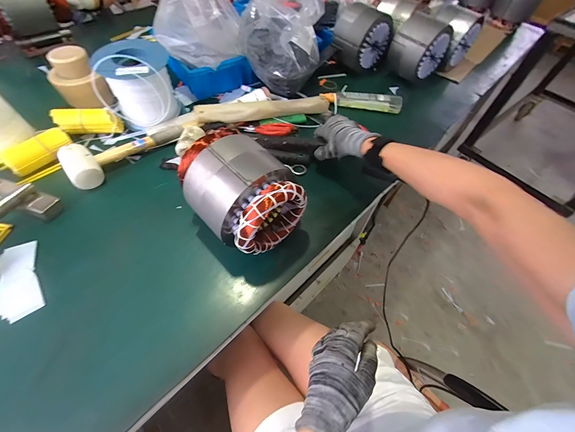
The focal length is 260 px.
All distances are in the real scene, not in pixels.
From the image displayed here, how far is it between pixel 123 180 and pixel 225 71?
36.2 cm

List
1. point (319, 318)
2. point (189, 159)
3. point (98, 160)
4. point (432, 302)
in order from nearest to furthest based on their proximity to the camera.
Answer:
point (189, 159)
point (98, 160)
point (319, 318)
point (432, 302)

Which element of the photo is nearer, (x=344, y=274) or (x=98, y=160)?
(x=98, y=160)

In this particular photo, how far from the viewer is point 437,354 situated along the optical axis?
3.553ft

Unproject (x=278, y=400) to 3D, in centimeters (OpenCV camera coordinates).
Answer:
(-1.8, 35.4, 50.9)

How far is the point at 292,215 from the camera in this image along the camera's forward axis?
45.3 centimetres

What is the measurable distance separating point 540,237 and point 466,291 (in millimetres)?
1093

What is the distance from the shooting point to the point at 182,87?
730 millimetres

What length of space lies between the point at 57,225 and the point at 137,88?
0.32 m

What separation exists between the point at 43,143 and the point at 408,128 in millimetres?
842

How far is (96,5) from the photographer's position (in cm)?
88.5

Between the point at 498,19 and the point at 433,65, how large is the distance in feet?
2.26

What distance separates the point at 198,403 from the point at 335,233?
82.0 centimetres

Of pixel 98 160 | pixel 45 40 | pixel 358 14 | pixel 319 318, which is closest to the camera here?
pixel 98 160

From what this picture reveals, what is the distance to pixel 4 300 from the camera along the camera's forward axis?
0.40m

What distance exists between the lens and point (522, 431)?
0.20 m

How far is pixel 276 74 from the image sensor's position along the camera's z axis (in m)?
0.64

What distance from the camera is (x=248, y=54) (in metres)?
0.63

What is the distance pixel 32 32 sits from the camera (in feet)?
2.41

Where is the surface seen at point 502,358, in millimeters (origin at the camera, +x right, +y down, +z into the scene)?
(861, 570, 1062)

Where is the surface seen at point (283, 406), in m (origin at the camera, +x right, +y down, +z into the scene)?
(-0.008, 0.359, 0.501)

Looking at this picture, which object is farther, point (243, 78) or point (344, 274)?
point (344, 274)

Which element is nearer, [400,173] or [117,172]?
[400,173]
